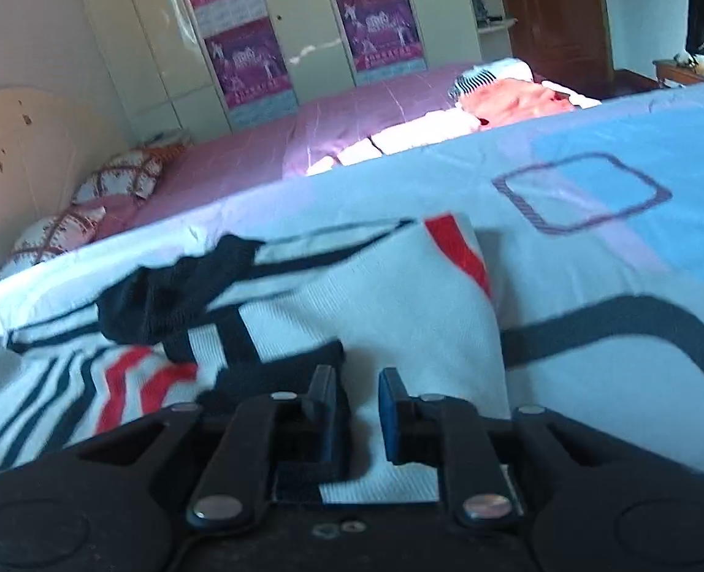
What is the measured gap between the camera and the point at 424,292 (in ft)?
0.802

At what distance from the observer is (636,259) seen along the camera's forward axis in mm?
236

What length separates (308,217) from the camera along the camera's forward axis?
38.6 centimetres

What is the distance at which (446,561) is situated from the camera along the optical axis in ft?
0.163

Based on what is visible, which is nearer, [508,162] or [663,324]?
[663,324]

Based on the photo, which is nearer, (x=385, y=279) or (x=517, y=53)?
(x=385, y=279)

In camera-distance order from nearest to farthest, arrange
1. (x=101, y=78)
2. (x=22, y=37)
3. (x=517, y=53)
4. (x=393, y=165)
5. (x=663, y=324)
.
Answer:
1. (x=663, y=324)
2. (x=393, y=165)
3. (x=22, y=37)
4. (x=101, y=78)
5. (x=517, y=53)

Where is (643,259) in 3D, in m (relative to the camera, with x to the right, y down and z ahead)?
(0.175, -0.015, 0.235)

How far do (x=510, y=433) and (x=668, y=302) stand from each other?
18.5cm

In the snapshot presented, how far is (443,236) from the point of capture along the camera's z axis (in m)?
0.280

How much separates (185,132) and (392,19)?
52.77 inches

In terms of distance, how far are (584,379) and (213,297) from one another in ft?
0.814

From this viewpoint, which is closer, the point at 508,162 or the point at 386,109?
the point at 508,162

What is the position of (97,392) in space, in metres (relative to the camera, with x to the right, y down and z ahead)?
(-0.156, 0.066, 0.245)

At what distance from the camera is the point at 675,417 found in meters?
0.155

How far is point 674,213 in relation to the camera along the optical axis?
0.254m

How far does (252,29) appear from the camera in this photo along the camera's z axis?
2184 mm

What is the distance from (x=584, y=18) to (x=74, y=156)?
334.5 cm

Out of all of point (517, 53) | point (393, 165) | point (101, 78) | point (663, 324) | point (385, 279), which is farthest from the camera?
point (517, 53)

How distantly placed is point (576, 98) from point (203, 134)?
6.794ft

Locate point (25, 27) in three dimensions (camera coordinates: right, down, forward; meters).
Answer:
(-1.534, -1.186, 1.469)

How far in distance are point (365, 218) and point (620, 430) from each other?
25.2 centimetres

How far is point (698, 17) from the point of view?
157.8cm
